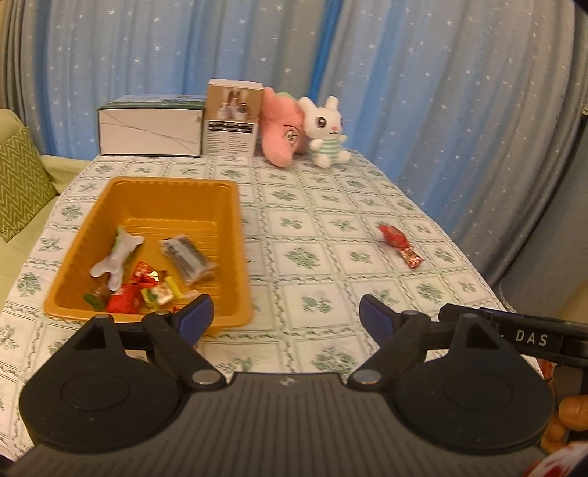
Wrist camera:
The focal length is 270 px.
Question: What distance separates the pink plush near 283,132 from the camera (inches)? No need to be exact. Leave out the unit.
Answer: 26

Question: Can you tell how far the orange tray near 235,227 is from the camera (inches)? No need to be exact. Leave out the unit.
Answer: 13

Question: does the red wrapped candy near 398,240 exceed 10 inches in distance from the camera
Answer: Yep.

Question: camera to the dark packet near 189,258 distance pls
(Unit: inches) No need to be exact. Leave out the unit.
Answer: 13

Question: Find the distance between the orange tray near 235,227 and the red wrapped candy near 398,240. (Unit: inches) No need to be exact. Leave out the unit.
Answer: 11

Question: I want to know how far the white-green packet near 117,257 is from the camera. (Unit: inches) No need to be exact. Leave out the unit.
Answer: 12

